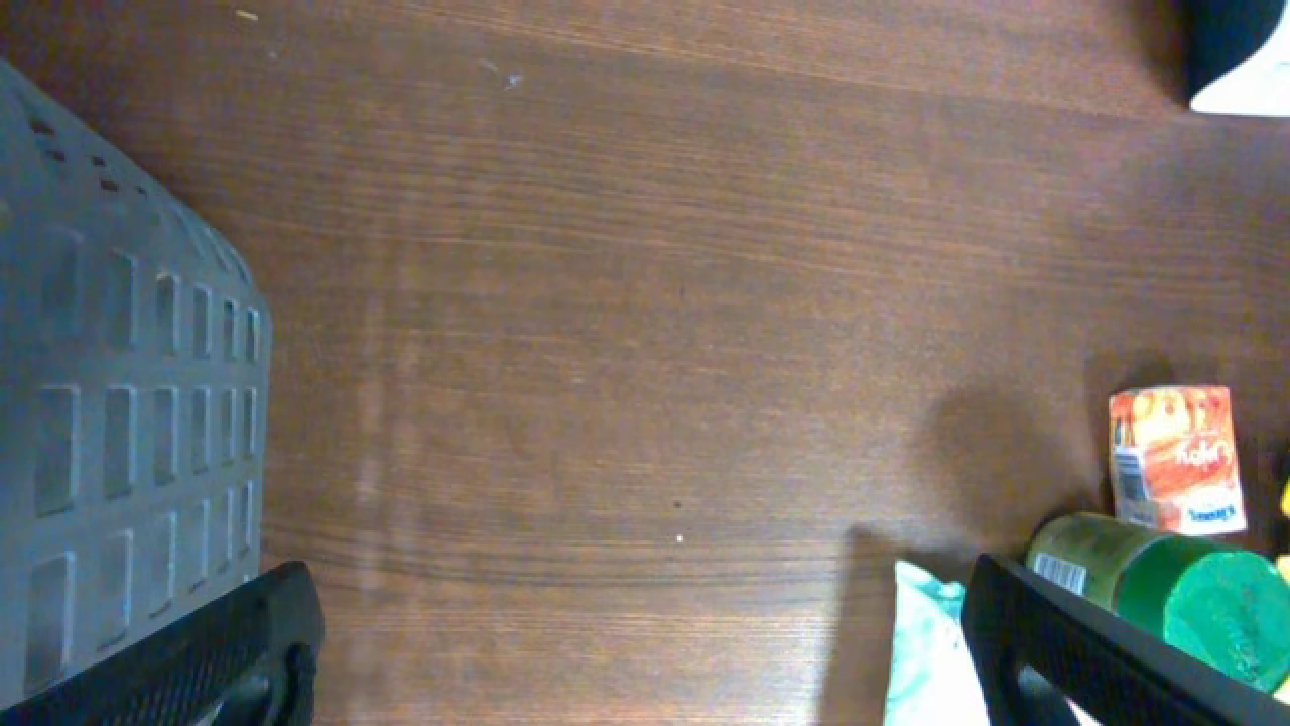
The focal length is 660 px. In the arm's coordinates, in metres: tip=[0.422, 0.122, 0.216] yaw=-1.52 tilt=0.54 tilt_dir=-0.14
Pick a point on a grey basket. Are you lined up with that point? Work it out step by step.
Grey basket: pixel (111, 444)
Spot straight below the gripper: (589, 466)
Gap right in the picture ≈ -0.131 m
Gap up in the picture ≈ 0.016 m
Picture right, in the arm's axes = (cos(yaw), sin(yaw)) = (cos(-1.52), sin(-1.52)) = (0.051, -0.999)
Picture up, in the arm's axes = (-sin(yaw), cos(yaw)) = (0.999, 0.051)
Move = gap right · picture right + gap up · picture up = -0.131 · (0.051, -0.999) + 0.016 · (0.999, 0.051) = (0.009, 0.132) m
Goal = tip + move = (0.422, 0.122) + (0.009, 0.132) = (0.431, 0.254) m
Distance to move = √(0.009² + 0.132²) = 0.132 m
Lined up (within 0.02 m)? 0.132 ≥ 0.02, so no
